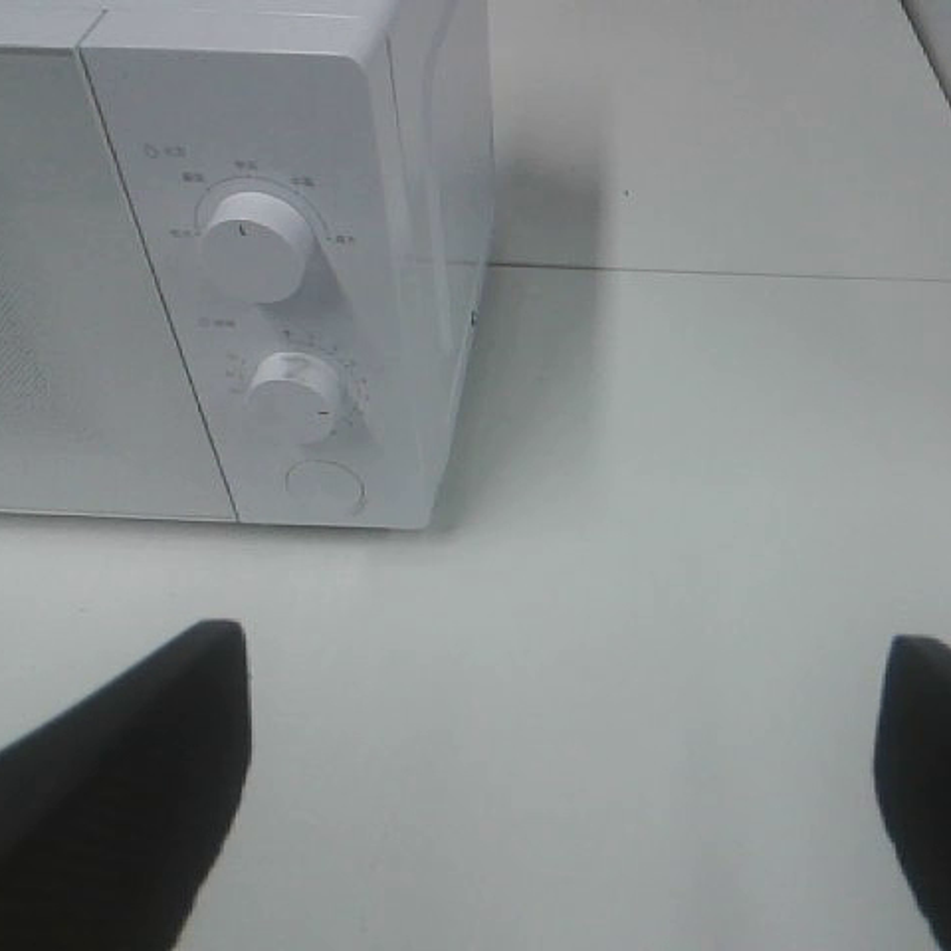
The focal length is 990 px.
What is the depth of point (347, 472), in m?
0.450
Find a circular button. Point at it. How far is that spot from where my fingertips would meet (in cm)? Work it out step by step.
Where the fingertips would meet: pixel (617, 773), depth ≈ 11.6 cm
Circular button: pixel (325, 490), depth ≈ 45.9 cm
Forward = object depth - fingertip depth = 45.9 - 11.6 = 34.3 cm
Right of the fingertips ≈ -12.0 cm
Down from the fingertips ≈ -1.6 cm
Distance = √(forward² + right² + down²) = √(34.3² + (-12.0)² + (-1.6)²) = 36.4 cm
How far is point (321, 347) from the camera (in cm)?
39.8
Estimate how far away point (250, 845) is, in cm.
10.4
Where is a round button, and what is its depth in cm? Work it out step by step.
Position in the image: (254, 242)
Edge pixels: (232, 297), (280, 201)
Size in pixels = √((280 - 232)² + (297 - 201)²) = 107 px
Physical size ≈ 4.0 cm
Depth = focal length × physical size / size in pixels = 990 × 4.0 / 107 = 37.0 cm
